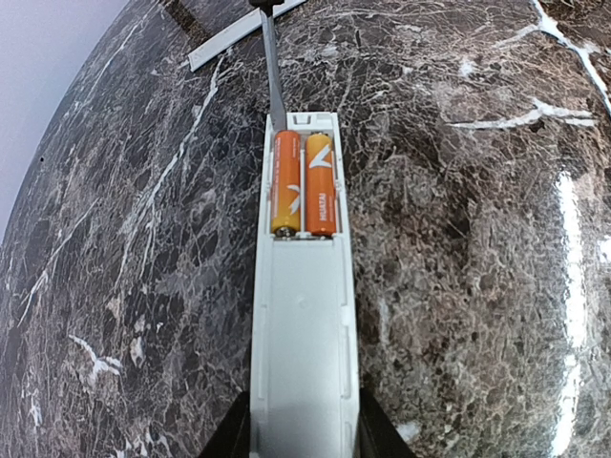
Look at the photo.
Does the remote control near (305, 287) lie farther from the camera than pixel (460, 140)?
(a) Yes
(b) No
b
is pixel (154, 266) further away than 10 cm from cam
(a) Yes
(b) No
a
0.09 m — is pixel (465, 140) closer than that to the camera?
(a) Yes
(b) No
b
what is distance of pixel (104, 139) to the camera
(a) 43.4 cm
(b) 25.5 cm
b
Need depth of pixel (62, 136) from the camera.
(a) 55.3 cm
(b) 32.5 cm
b
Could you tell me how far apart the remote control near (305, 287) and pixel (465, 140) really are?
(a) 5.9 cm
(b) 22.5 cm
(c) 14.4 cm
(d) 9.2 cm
d
